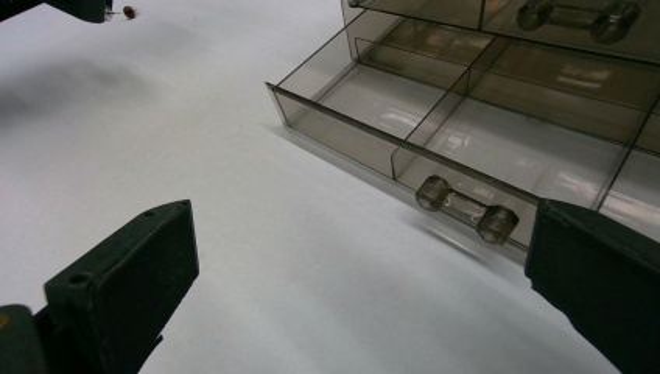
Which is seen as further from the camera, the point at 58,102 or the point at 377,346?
the point at 58,102

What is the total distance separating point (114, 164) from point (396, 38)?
0.600ft

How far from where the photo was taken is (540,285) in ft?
0.255

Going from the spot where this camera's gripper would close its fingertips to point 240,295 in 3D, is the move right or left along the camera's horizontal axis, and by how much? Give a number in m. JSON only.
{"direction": "left", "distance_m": 0.045}

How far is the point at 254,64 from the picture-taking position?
247 mm

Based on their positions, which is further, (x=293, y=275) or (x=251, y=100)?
(x=251, y=100)

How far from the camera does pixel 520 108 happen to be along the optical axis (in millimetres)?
162

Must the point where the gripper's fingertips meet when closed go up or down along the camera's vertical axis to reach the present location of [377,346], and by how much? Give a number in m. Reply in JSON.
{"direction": "down", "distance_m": 0.048}

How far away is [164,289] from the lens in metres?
0.069

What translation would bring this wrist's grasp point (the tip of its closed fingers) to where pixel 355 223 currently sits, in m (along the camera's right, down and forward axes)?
(0.002, 0.009, 0.033)

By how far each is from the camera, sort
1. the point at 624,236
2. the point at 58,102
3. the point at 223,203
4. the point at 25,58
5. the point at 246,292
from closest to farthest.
the point at 624,236 < the point at 246,292 < the point at 223,203 < the point at 58,102 < the point at 25,58

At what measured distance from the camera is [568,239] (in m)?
0.069

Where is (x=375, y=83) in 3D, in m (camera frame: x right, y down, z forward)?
(0.028, -0.062, 0.203)

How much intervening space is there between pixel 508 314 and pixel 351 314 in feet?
0.174

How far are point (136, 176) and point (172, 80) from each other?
0.099 metres

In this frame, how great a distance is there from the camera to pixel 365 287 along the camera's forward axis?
128mm

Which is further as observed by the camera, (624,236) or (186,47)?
(186,47)

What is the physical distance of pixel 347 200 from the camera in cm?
15.4

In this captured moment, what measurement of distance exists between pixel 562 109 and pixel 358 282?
0.119 metres

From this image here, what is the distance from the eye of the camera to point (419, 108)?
7.17 inches

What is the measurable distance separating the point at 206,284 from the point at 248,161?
0.228ft

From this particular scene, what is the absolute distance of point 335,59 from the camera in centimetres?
20.1

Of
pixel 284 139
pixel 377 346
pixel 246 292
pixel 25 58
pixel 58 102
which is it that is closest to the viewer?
pixel 377 346

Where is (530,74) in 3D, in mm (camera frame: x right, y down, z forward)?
(90, -50, 151)

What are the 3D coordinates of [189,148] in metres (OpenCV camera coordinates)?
(-0.083, -0.022, 0.201)

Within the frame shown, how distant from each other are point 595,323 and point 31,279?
0.219 metres

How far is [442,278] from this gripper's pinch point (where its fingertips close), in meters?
0.044
